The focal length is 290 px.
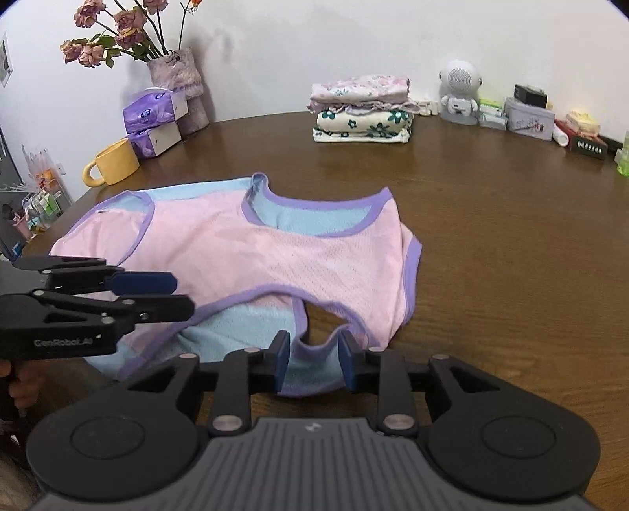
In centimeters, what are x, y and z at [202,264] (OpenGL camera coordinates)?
(-10.8, 0.1, -26.8)

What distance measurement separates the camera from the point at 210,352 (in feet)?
0.65

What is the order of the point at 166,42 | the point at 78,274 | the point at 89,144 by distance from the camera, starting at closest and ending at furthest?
the point at 78,274, the point at 166,42, the point at 89,144

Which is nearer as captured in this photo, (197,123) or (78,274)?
(78,274)

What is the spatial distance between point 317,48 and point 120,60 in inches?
28.39

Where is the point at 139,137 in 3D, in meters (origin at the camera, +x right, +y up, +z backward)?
(-0.408, 0.300, -0.549)

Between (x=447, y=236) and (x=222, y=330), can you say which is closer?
(x=222, y=330)

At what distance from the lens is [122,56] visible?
2.102 feet

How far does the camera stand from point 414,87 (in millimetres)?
530

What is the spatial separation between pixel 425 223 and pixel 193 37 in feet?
2.58

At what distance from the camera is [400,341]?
187 mm

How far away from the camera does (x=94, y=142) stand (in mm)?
966

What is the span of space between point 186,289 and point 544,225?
37.1cm

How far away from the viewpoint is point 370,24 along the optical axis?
45.8 cm

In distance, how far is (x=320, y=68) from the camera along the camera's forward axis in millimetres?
567

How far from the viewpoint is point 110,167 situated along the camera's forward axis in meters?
0.51

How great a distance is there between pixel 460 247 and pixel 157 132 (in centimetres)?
66.8

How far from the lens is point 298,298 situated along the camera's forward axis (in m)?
0.22

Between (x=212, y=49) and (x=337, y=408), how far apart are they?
838 millimetres

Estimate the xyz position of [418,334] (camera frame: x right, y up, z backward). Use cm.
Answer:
(7.1, -4.7, -18.9)

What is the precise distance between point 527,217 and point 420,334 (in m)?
0.20

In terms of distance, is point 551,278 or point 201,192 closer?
point 551,278

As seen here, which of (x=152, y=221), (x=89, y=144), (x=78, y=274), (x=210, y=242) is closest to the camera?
(x=78, y=274)
